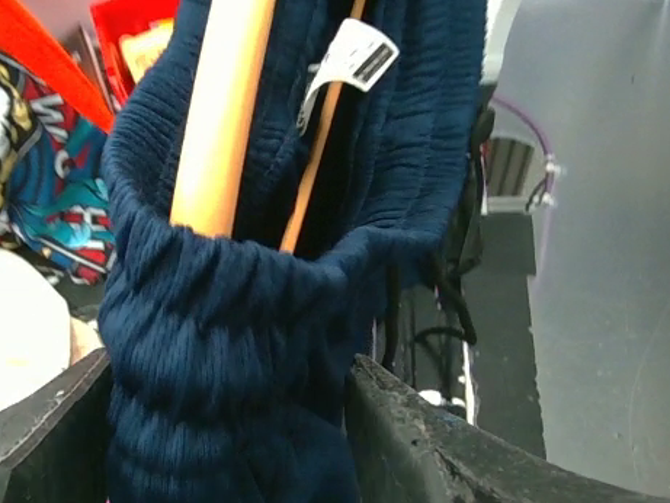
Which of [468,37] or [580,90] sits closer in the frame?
[468,37]

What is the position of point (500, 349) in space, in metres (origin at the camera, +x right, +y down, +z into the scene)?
(0.137, 0.083, 0.554)

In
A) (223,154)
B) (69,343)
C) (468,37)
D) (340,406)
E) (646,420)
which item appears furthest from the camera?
(69,343)

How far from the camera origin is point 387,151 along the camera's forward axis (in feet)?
0.63

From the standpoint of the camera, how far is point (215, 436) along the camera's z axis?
0.11 m

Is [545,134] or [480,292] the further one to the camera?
[545,134]

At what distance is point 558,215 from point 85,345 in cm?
45.7

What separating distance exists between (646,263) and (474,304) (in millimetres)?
149

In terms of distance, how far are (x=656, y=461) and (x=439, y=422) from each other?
48.2 centimetres

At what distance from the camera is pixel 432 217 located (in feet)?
0.61

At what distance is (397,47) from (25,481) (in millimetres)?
163

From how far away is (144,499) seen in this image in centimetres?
10.6

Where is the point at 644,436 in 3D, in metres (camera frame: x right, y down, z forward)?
(0.234, 0.143, 0.513)

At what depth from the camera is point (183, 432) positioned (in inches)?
4.13

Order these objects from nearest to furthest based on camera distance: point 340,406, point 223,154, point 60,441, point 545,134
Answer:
point 60,441
point 223,154
point 340,406
point 545,134

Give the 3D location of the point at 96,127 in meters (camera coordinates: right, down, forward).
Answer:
(-0.221, -0.116, 0.561)

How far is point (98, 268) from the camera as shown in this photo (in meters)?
0.61

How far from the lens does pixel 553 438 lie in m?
0.52

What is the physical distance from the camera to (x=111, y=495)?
0.11 metres

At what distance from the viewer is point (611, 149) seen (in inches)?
25.51

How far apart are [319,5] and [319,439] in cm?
12.3
